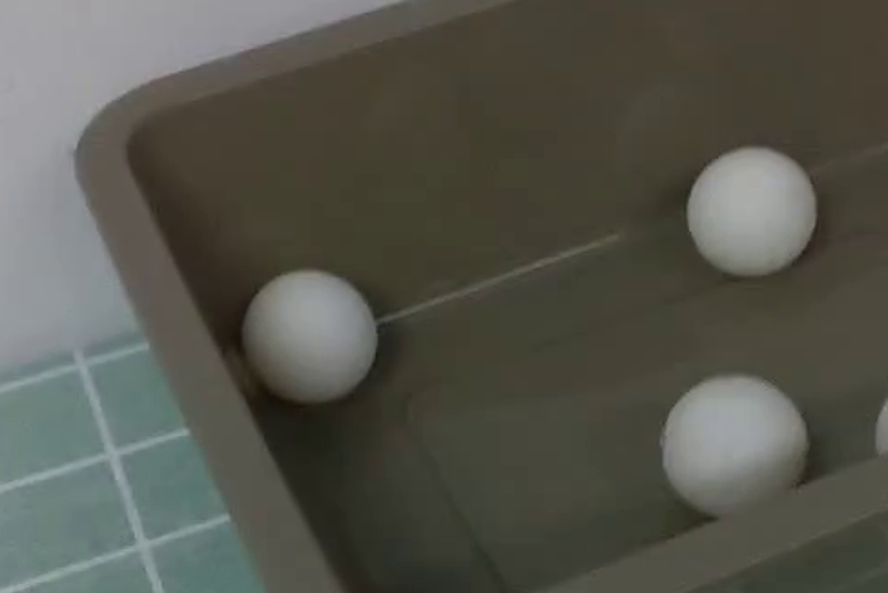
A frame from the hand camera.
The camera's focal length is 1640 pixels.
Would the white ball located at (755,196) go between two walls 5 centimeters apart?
Yes
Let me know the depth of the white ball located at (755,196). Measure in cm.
48.2
